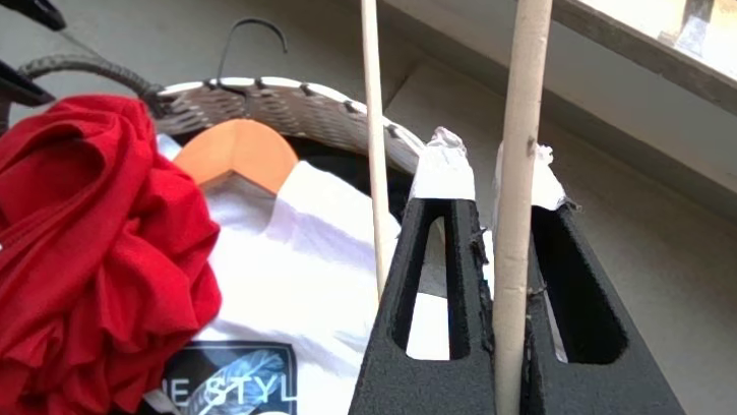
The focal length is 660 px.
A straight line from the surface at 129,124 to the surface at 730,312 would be 25.1 inches long.
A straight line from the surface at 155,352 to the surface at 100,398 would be 1.9 inches long.
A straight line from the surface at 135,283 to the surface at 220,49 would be 22.3 inches long.
